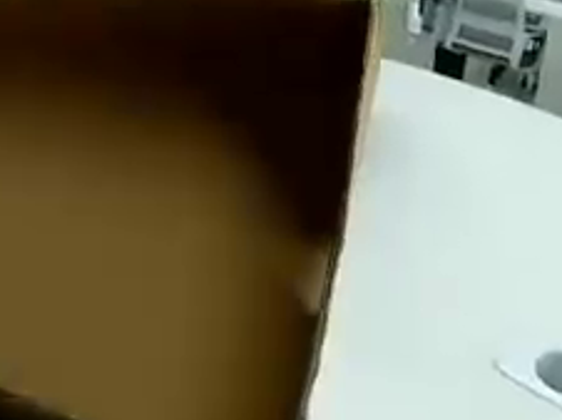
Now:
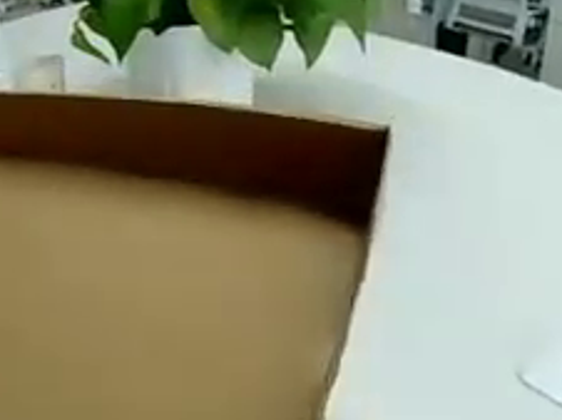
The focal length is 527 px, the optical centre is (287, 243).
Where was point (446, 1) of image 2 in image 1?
[445, 21]
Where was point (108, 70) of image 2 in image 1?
hidden
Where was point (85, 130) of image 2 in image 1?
moved
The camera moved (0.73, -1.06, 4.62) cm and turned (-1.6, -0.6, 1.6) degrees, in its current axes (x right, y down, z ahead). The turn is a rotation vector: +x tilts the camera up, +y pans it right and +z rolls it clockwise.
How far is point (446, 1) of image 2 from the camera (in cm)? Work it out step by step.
Same point in image 1: (445, 21)
Lens distortion: too large to triangulate
Depth by eye ≈ 297.2 cm
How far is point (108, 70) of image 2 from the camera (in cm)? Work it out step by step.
Same point in image 1: hidden, so can't triangulate
Depth by eye ≈ 78.1 cm
